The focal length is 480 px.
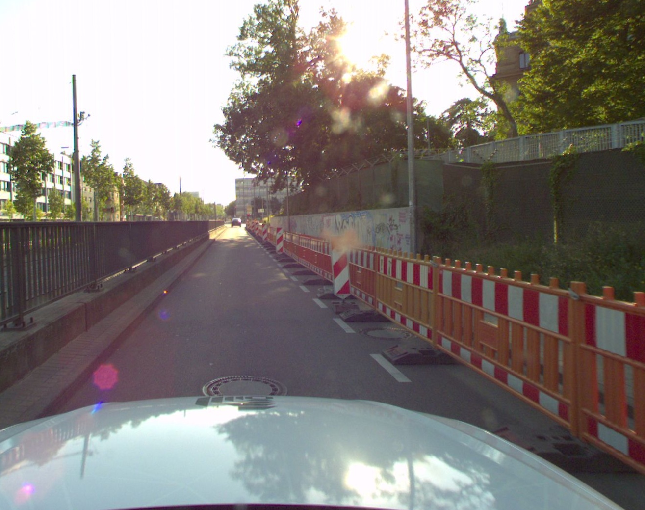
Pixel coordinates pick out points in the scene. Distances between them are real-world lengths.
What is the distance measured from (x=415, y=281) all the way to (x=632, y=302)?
2795 mm

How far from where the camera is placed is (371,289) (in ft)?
26.7

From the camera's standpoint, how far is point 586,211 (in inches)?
380

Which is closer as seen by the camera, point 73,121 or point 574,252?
point 574,252

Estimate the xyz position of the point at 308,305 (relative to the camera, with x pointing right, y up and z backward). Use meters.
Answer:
(-0.35, -0.89, -8.93)

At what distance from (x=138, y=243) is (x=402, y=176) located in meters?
11.5

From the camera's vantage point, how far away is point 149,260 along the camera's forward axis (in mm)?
11125

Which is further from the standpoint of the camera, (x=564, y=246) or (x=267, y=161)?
(x=267, y=161)

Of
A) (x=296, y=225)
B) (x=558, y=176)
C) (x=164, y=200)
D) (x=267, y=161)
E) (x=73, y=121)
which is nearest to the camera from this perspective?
(x=558, y=176)

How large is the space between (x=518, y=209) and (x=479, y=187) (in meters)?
1.74

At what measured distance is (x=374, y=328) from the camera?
708 centimetres

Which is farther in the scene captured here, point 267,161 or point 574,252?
point 267,161

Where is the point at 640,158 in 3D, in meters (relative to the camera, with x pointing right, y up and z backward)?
(4.68, 1.49, -8.28)

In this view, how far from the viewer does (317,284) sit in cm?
1181

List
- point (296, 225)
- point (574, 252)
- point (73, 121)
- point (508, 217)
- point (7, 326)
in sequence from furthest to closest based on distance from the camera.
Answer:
point (296, 225)
point (73, 121)
point (508, 217)
point (574, 252)
point (7, 326)

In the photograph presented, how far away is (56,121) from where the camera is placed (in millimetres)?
24285

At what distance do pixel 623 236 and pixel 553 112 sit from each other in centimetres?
1776

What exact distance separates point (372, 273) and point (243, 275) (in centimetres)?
619

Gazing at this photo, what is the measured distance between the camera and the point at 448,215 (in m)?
15.0

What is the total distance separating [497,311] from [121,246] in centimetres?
639

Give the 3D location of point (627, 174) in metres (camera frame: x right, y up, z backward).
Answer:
(4.69, 1.30, -8.64)

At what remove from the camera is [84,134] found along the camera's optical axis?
80.0ft

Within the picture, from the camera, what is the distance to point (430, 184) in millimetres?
16214
